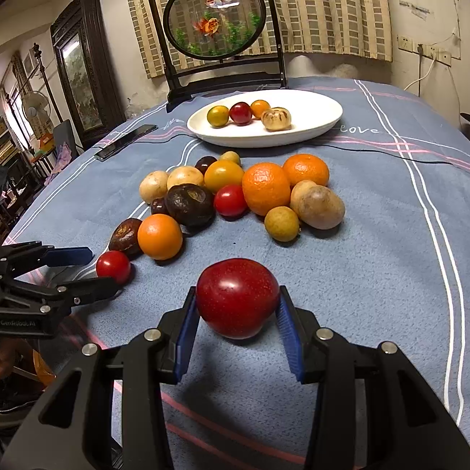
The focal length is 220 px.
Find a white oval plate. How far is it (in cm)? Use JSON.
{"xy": [315, 113], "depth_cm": 32.4}
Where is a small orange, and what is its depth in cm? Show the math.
Position in the image: (265, 183)
Edge pixels: (244, 196), (287, 177)
Span in the image = √((287 - 244)² + (196 - 177)²) = 47 px
Real span ≈ 3.8 cm
Depth = focal length × real span / span in the image = 220 × 3.8 / 47 = 17.8 cm
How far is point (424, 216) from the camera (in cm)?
15.6
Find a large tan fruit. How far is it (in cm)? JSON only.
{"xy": [319, 208], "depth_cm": 14.7}
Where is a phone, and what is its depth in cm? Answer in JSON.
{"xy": [125, 141], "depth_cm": 43.1}
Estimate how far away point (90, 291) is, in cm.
13.0
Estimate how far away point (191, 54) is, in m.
0.478
